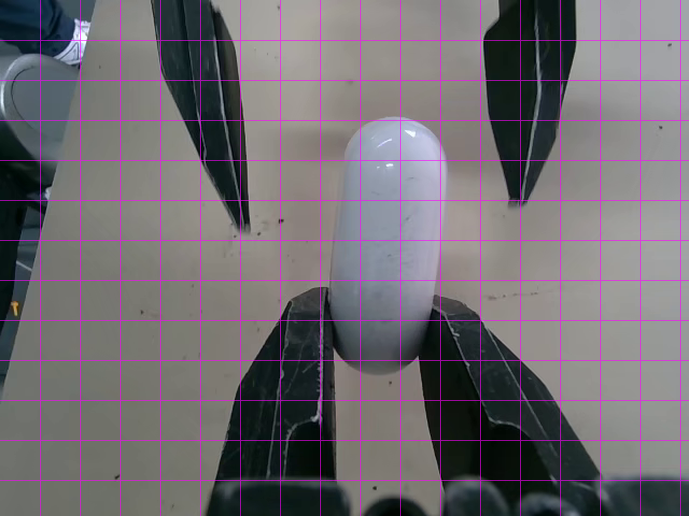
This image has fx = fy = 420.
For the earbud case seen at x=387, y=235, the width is 2.1 cm.
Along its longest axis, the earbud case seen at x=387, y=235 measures 5.0 cm.
